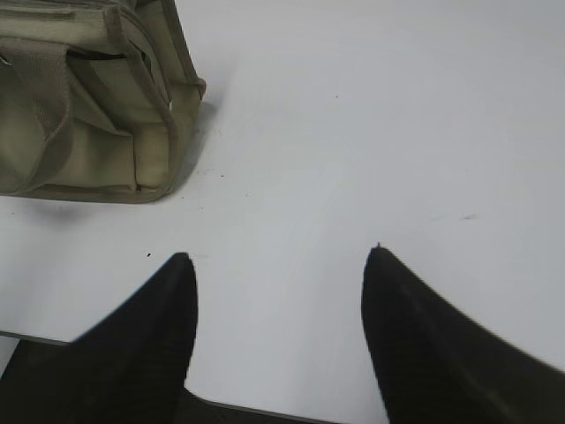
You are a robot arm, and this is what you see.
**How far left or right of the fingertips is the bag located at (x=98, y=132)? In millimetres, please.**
158 millimetres to the left or so.

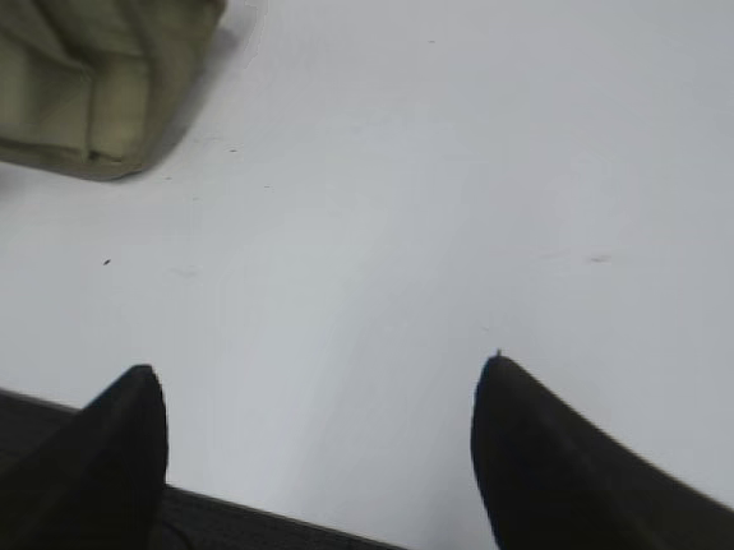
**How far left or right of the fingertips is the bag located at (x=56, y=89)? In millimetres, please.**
148 millimetres to the left or so.

